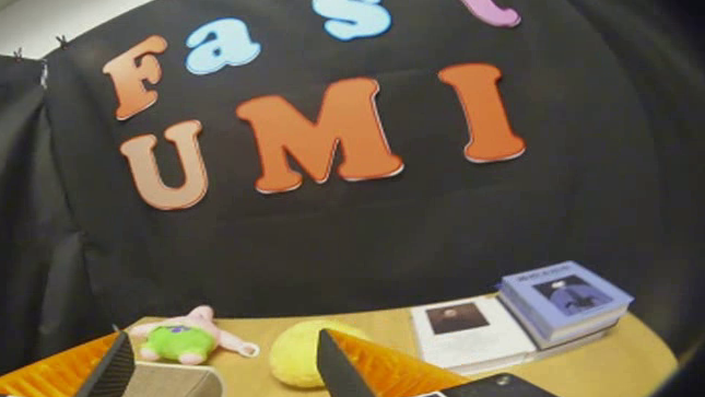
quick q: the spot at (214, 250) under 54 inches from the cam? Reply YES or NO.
YES
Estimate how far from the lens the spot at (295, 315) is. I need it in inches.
32.6 inches
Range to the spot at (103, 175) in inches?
33.3 inches
